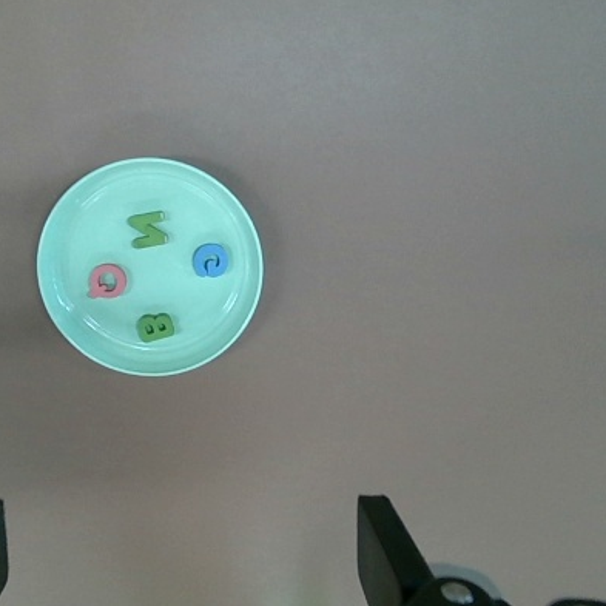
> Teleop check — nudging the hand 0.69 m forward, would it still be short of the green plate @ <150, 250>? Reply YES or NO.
NO
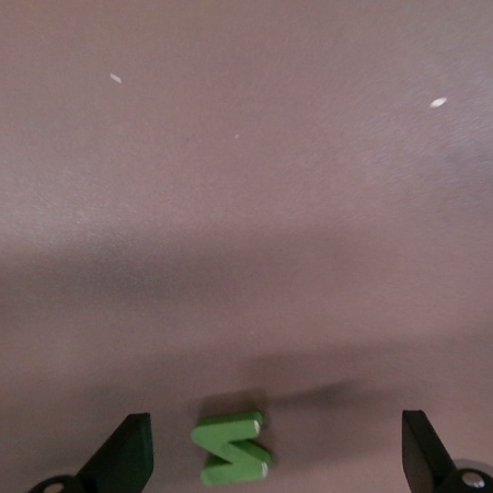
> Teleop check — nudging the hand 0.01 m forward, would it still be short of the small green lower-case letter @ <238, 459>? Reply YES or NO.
YES
